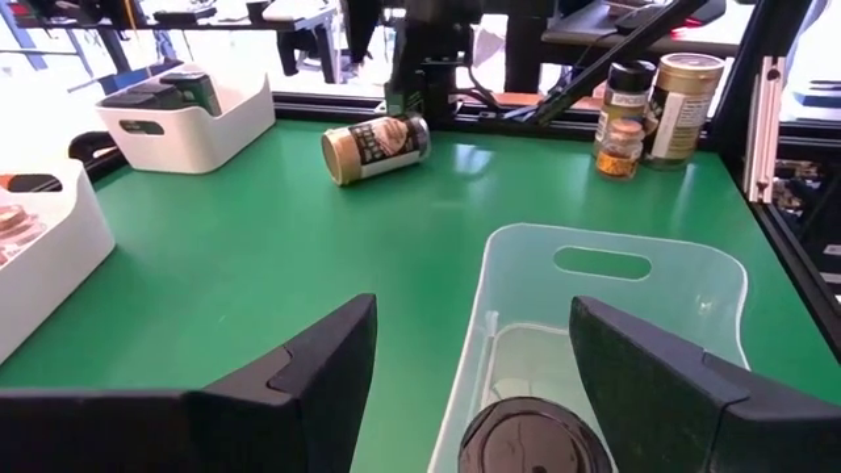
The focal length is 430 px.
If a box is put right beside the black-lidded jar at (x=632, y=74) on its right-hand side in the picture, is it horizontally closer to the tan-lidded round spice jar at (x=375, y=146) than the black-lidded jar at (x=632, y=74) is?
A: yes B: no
B
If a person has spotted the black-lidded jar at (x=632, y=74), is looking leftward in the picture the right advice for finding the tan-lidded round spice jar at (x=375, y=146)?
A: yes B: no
A
